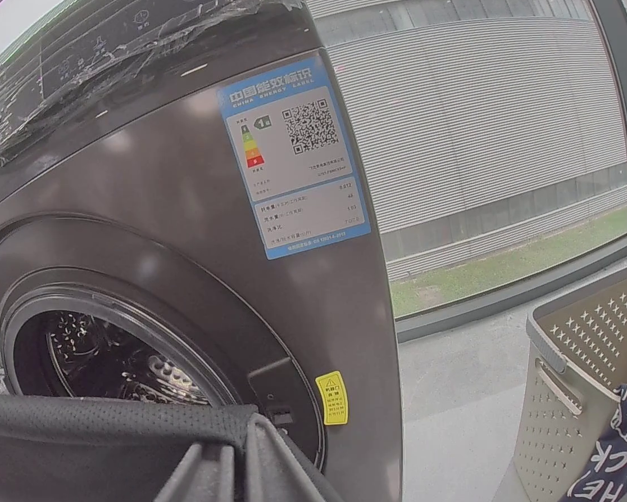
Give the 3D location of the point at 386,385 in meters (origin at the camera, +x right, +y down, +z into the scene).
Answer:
(0.060, 0.102, 0.217)

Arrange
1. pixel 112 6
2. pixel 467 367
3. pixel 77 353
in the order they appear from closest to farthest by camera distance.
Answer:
pixel 112 6 → pixel 77 353 → pixel 467 367

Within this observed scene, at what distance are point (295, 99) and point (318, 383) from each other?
194 millimetres

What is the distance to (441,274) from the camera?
3.652 feet

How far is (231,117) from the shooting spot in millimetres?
161

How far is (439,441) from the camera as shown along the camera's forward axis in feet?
2.05

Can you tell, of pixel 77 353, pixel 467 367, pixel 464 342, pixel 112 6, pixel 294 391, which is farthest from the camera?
pixel 464 342

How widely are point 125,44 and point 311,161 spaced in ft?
0.46

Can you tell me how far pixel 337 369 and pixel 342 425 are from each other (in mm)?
59

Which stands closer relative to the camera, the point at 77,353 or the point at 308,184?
the point at 308,184

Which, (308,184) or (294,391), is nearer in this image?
(308,184)

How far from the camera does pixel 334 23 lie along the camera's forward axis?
82.5cm

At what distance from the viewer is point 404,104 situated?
925 millimetres

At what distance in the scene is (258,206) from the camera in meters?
0.18

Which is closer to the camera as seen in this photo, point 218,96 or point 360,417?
point 218,96

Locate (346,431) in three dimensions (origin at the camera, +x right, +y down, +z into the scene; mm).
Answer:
(35, 150, 227)

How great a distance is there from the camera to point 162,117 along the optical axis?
156mm

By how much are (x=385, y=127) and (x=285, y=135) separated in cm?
88.3

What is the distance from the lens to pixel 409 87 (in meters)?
0.91

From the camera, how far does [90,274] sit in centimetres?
19.3

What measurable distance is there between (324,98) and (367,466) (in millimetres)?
305

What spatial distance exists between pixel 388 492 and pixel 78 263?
0.38 meters

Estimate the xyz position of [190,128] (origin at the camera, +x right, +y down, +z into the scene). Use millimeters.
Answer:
(-72, -77, 160)
